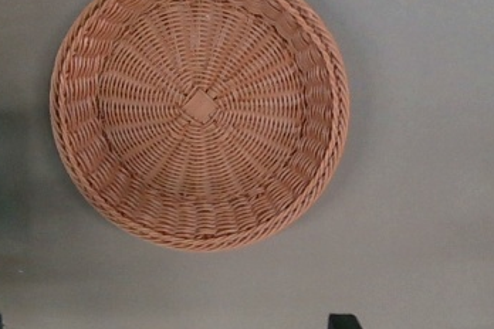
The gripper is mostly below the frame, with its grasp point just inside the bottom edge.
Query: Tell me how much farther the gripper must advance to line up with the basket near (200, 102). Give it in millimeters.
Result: 423 millimeters
